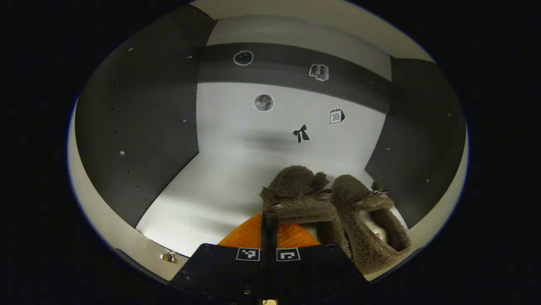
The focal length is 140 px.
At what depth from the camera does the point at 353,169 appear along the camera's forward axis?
364 mm

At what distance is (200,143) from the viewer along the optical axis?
1.111ft

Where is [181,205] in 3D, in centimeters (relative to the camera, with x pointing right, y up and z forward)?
(-14.7, -9.5, 17.3)

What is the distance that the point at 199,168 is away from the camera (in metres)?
0.285

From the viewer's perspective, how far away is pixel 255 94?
26.6 cm

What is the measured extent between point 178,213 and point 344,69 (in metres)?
0.453

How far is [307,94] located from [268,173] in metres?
0.222

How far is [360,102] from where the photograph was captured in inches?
10.02

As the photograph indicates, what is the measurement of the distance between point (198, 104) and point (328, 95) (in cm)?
30.5

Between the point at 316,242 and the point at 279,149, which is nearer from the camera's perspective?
the point at 316,242

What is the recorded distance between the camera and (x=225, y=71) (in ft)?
0.766

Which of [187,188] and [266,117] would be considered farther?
[266,117]

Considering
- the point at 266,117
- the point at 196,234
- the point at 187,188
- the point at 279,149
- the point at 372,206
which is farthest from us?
the point at 279,149

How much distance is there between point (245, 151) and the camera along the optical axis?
350 millimetres

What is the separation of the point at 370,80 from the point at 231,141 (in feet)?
1.327

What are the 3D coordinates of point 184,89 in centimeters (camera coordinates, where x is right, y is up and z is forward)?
(-17.5, 15.1, 20.5)

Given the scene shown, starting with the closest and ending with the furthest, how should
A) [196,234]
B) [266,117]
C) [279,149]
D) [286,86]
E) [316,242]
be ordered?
[316,242] < [196,234] < [286,86] < [266,117] < [279,149]

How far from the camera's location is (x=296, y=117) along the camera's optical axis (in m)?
0.293

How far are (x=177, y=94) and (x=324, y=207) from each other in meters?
0.305

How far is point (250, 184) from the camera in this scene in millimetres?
265

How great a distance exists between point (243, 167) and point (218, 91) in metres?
0.213

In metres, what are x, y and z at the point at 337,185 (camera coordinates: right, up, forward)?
(0.105, -0.054, 0.186)

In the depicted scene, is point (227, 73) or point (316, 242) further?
point (227, 73)
